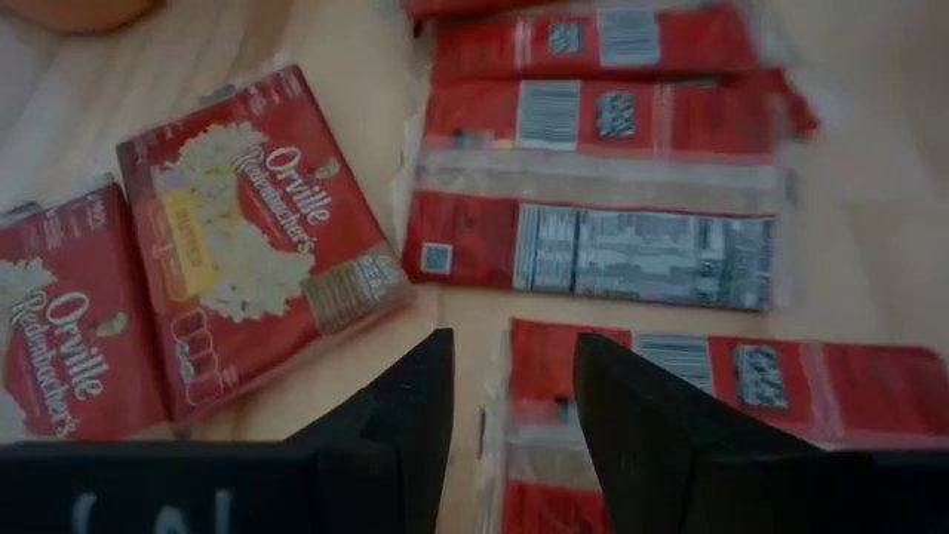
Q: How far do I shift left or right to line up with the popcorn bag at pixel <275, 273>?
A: Left by 3.9 inches
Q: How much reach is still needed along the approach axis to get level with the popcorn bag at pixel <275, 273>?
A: Roughly 3.9 inches
